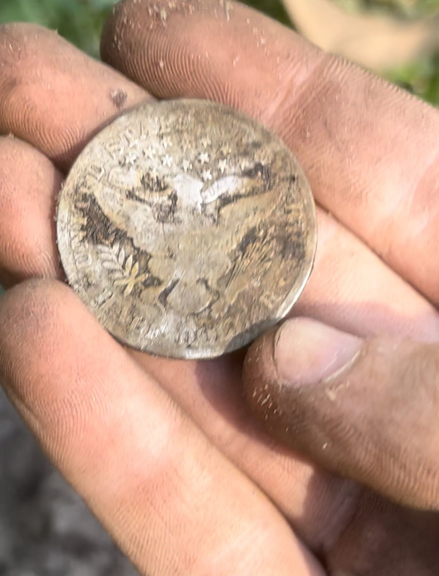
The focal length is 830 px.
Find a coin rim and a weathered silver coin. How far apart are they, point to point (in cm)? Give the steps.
Coin rim: at (275, 312), depth ≈ 9.5 cm
Weathered silver coin: at (186, 229), depth ≈ 9.8 cm
Gap in the image plane ≈ 1.4 cm
Depth gap = 9.8 - 9.5 = 0.3 cm
Total distance = √(gap in the image plane² + depth gap²) = √(1.4² + 0.3²) = 1.4 cm
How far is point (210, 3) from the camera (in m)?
0.107
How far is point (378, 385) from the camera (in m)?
0.083
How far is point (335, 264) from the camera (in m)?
0.104
